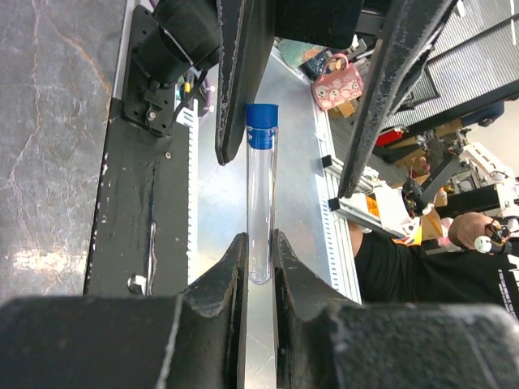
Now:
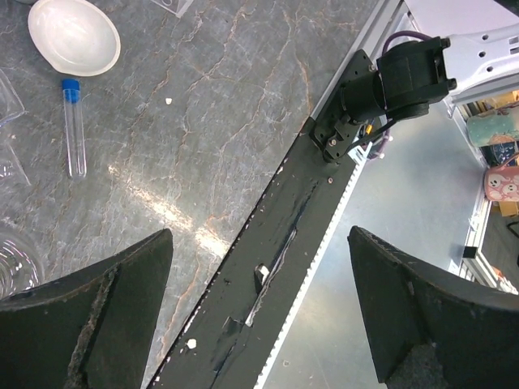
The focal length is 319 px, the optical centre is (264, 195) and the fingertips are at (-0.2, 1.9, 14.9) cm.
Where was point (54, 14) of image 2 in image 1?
out of view
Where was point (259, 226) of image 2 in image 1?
[109, 239]
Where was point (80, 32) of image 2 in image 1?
out of view
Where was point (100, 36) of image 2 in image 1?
out of view
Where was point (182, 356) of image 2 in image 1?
out of view
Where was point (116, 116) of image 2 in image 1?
out of view
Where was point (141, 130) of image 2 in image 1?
out of view
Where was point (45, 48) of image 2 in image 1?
out of view
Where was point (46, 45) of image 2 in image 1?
out of view
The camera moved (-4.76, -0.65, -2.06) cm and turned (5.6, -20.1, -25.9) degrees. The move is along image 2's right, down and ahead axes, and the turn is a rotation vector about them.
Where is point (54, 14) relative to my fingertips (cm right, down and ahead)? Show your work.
Match in image 1: out of view, so can't triangulate
Depth: about 25.3 cm
Right of the camera: about -16.8 cm
Down from the camera: about -14.6 cm
From the fingertips = (right, down, depth) - fingertips = (-16.8, -14.6, 25.3) - (-0.2, 1.9, 14.9) = (-16.6, -16.5, 10.4) cm
Between the fingers? no
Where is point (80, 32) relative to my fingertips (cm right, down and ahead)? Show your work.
Match in image 1: out of view, so can't triangulate
Depth: about 26.7 cm
Right of the camera: about -15.6 cm
Down from the camera: about -13.9 cm
From the fingertips = (right, down, depth) - fingertips = (-15.6, -13.9, 26.7) - (-0.2, 1.9, 14.9) = (-15.4, -15.8, 11.8) cm
Between the fingers? no
